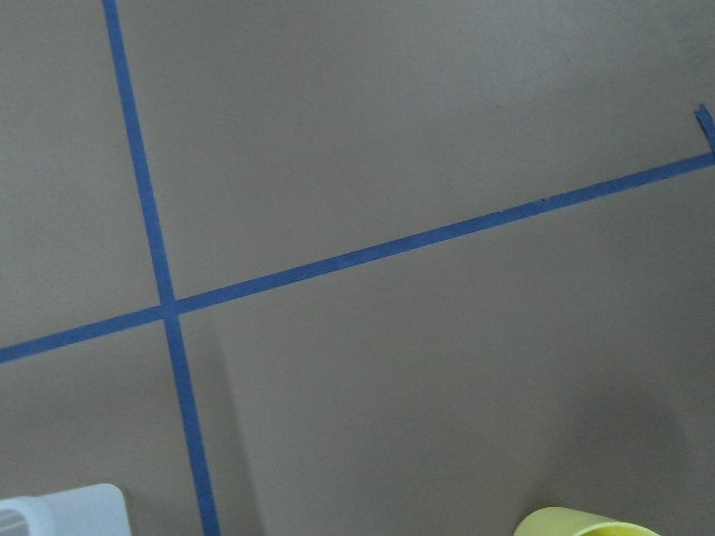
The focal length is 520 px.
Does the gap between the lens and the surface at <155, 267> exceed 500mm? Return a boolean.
False
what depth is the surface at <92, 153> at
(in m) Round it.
Around 0.35m.
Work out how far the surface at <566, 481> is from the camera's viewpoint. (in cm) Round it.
Around 32cm.
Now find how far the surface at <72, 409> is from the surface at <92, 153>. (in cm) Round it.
Close to 17cm.
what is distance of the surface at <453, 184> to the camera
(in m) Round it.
0.35m from the camera.
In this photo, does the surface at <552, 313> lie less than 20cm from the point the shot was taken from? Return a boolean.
False
